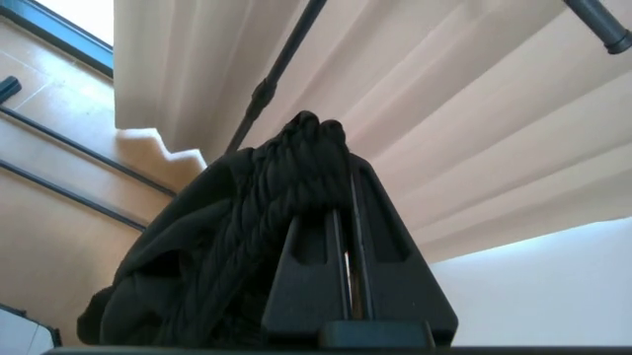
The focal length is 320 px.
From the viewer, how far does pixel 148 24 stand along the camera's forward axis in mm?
816

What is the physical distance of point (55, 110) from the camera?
1.10 meters

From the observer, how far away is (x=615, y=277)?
30.60 inches

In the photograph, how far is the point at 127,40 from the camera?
2.844ft

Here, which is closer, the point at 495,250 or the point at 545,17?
the point at 545,17

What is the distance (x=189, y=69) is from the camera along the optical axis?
876 millimetres

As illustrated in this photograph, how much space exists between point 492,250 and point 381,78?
80.8cm

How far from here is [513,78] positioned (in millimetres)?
596

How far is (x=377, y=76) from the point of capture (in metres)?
0.69

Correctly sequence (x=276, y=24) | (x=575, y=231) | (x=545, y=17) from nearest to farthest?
(x=545, y=17), (x=276, y=24), (x=575, y=231)

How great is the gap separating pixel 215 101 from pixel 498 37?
2.529 ft

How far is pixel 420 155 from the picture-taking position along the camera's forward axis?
83.4 centimetres

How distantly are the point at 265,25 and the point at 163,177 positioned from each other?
0.72 m

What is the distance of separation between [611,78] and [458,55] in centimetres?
25.1

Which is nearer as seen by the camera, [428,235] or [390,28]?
[390,28]

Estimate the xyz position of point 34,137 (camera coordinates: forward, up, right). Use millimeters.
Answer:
(1044, 130, -923)

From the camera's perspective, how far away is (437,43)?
23.52 inches

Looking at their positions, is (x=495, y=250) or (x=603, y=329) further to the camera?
(x=495, y=250)

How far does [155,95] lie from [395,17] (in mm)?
831

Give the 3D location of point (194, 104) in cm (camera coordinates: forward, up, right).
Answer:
(101.9, 23.3, -38.3)

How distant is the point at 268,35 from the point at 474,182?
64.6cm

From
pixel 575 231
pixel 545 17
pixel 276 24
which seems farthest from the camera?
pixel 575 231

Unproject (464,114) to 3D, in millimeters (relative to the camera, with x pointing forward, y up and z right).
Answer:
(688, 134, 324)
